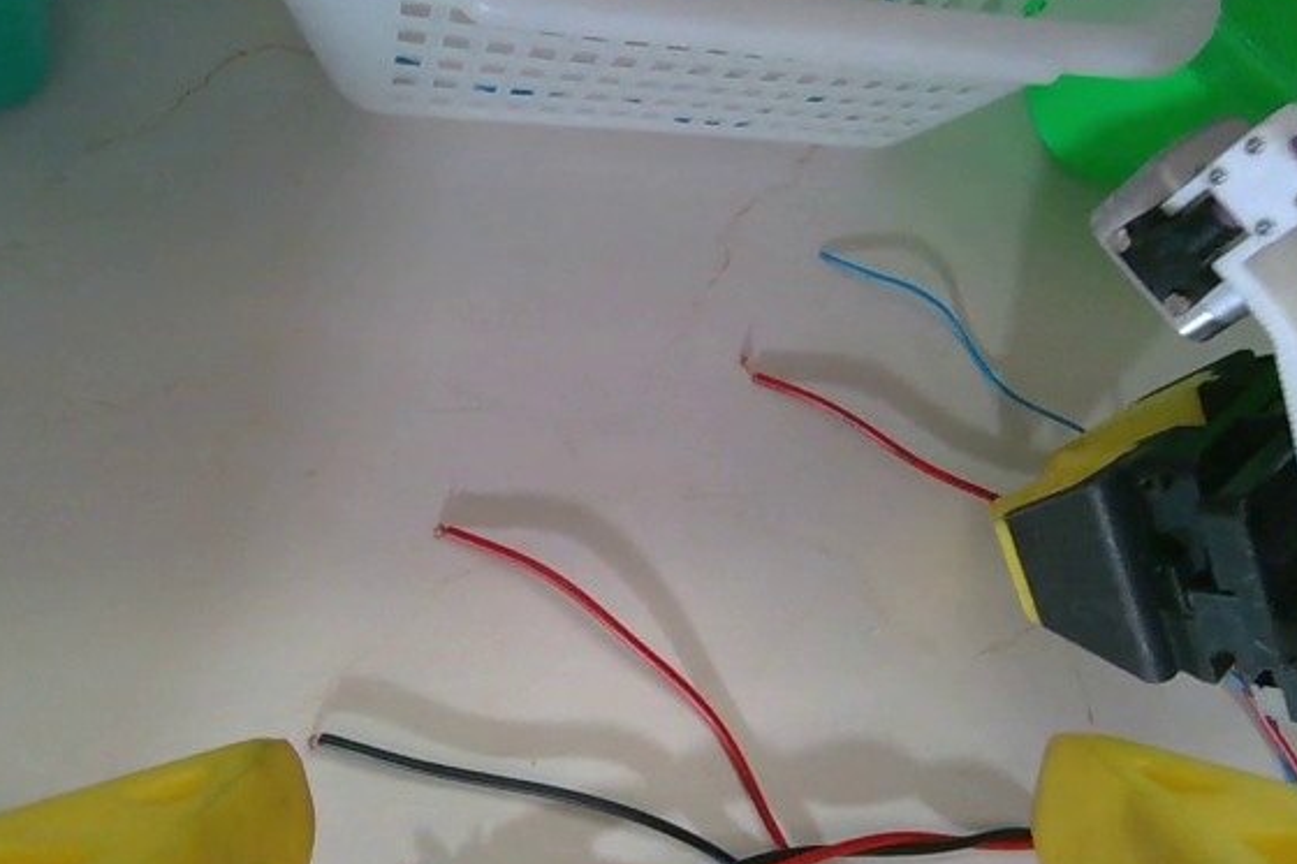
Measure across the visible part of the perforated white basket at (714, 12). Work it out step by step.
Actual span ≈ 23.3 cm
Edges: (297, 18), (1217, 18)
Apparent span = 1217 − 297 = 920 px
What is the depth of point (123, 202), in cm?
24.5
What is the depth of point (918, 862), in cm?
26.4
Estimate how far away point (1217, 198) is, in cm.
18.5
